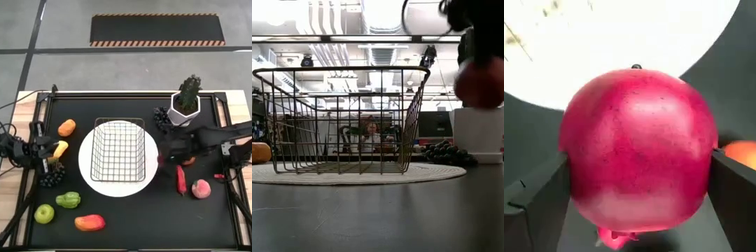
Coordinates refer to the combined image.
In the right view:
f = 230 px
**Question:** teleop here, will the red apple at pixel (637, 151) fit between the pads at 4 cm open? (yes/no)
**Answer:** no

**Question:** What's the depth of the red apple at pixel (637, 151) in this frame?
**Answer:** That's 8.2 cm.

